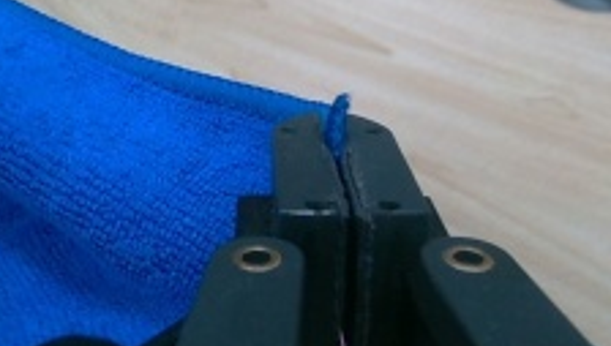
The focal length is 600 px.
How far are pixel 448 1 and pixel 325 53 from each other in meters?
0.074

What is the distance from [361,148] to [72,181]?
5.4 centimetres

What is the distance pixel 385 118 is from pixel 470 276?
7.40 inches

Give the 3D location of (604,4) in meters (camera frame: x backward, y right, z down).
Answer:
(-0.297, 0.149, -0.085)

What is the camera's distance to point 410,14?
0.295 meters

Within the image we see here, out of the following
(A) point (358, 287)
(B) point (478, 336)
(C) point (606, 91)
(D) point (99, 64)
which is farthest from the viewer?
(C) point (606, 91)

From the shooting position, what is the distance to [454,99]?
0.258 meters

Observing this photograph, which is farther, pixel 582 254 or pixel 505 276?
pixel 582 254

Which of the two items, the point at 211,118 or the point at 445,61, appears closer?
the point at 211,118

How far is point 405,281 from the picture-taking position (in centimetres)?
7.5

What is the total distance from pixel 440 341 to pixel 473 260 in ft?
0.037

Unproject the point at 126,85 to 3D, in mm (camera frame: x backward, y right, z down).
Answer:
(-120, -37, -18)

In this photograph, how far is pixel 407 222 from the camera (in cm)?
7.4

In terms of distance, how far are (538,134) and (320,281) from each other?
194 mm

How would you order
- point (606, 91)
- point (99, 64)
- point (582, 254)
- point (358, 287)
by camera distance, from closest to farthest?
point (358, 287) < point (99, 64) < point (582, 254) < point (606, 91)

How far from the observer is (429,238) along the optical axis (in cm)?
7.6

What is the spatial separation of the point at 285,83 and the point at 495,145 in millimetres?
94

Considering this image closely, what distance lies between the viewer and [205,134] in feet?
0.355

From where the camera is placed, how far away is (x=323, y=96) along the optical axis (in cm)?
26.1

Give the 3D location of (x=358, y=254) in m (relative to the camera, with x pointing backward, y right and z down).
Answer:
(-0.078, 0.007, 0.010)

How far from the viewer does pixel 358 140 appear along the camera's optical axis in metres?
0.093

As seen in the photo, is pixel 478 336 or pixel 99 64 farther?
pixel 99 64

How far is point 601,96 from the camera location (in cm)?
25.7
